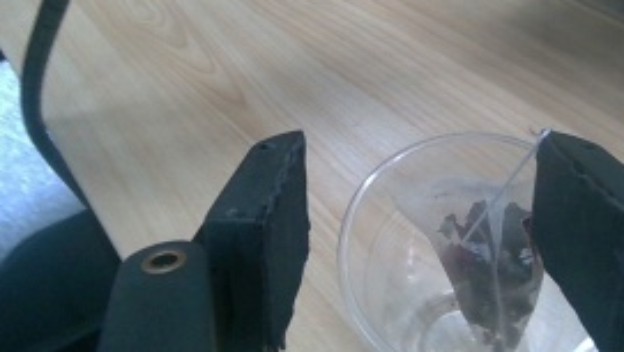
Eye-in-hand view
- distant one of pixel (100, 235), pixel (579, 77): pixel (100, 235)
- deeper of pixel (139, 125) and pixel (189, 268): pixel (139, 125)
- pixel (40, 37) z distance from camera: 278 mm
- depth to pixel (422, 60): 296 mm
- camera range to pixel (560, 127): 246 mm
